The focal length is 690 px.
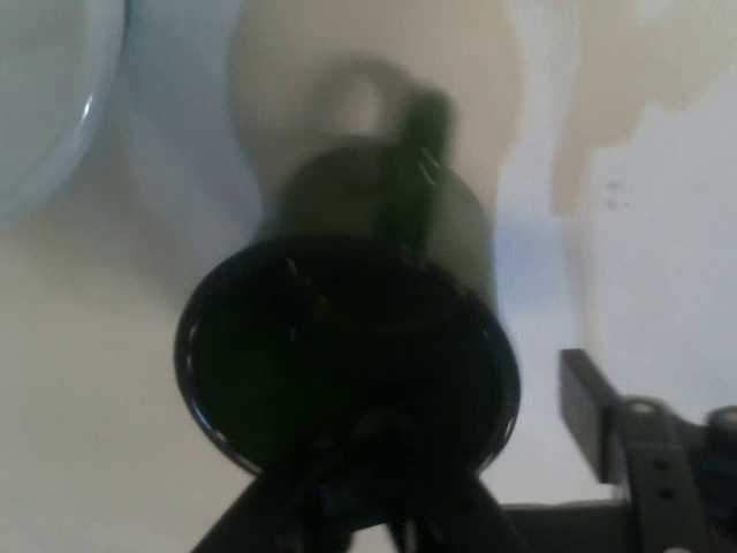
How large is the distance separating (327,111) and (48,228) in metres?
0.11

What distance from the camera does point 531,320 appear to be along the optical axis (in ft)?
0.78

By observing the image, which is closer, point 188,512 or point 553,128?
point 553,128

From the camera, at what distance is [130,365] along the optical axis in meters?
0.27

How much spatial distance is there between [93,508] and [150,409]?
7.4 centimetres

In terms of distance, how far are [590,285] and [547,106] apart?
0.206ft

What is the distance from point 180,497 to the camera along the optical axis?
0.31 metres

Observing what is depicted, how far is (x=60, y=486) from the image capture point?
31.1cm

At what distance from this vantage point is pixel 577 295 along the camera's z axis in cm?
22.9

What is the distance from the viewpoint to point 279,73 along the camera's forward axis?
0.655 feet

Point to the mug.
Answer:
[346, 357]

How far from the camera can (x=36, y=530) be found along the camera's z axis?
33.1 cm

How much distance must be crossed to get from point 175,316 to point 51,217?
5.3 cm

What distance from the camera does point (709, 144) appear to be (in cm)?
19.7

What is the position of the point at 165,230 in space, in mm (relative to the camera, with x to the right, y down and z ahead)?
(-68, -15, 233)

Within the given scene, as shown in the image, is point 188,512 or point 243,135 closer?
point 243,135

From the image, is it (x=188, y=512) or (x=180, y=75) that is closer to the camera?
(x=180, y=75)

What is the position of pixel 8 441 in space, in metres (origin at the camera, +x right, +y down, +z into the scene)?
(-0.153, 0.071, 0.299)
